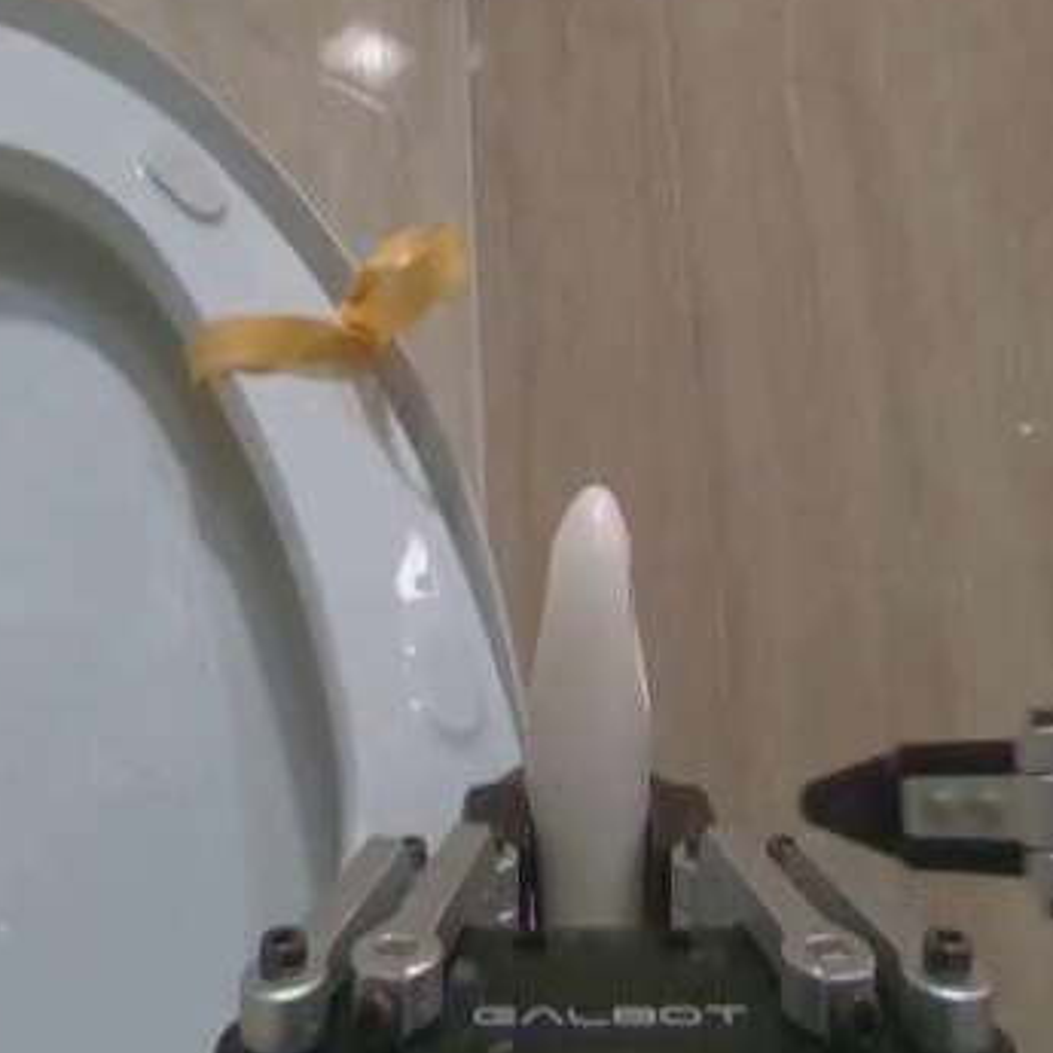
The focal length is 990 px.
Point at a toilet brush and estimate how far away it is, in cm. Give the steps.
Position in the image: (587, 691)
Edges: (529, 708), (651, 708)
Apparent size = 651 - 529 = 122 px
Real size ≈ 2.2 cm
Distance = focal length * real size / apparent size = 990 * 2.2 / 122 = 17.9 cm
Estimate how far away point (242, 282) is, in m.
0.434
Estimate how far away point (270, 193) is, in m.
0.494
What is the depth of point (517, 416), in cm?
90.5
